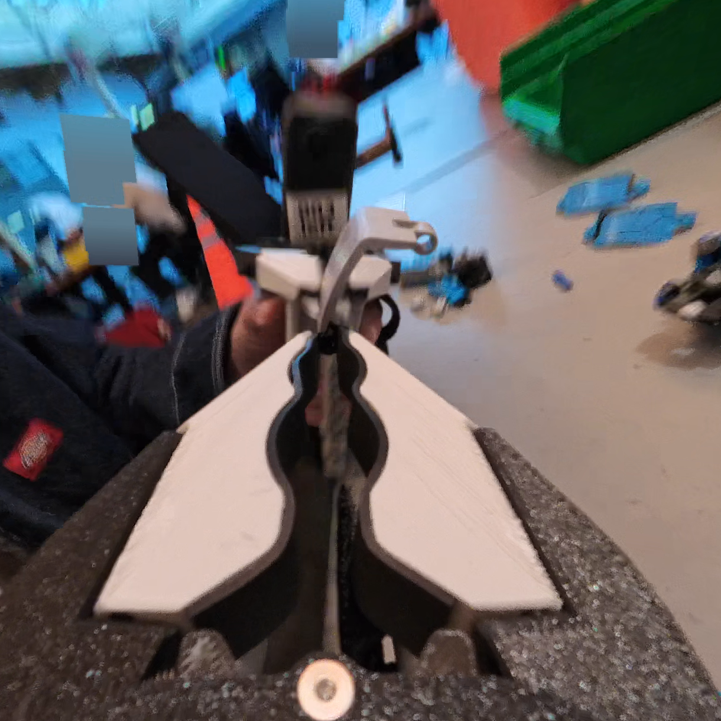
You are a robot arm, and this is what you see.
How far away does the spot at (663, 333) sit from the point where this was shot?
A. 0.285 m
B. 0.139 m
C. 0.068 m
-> A
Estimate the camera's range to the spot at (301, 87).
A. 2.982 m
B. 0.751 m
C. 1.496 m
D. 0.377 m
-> A
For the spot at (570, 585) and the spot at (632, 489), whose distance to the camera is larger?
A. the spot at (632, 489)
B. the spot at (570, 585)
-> A
